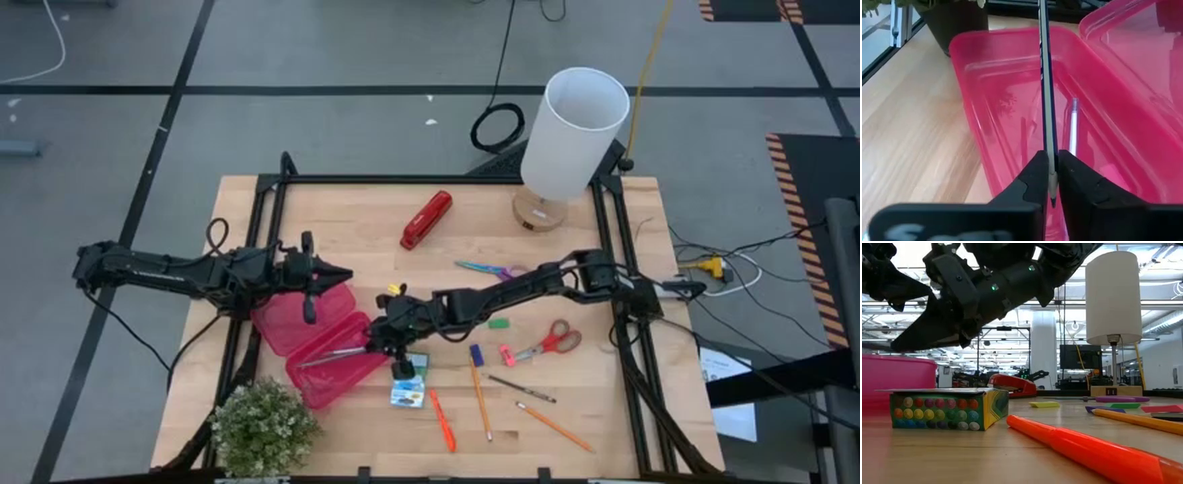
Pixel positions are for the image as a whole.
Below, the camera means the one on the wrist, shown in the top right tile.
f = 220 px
1. what is distance of the surface at column 918, row 54 to the camera
299 millimetres.
2. Which is further into the scene, the surface at column 967, row 177 or the pink case at column 1009, row 93?
The pink case at column 1009, row 93.
3. Say whether the surface at column 915, row 174 sits closer to the lens than the surface at column 954, row 112 does. Write 1 for yes and 0 for no.
1
4. Please tell me the depth of the surface at column 949, row 100 as seen from the camera.
243 millimetres.
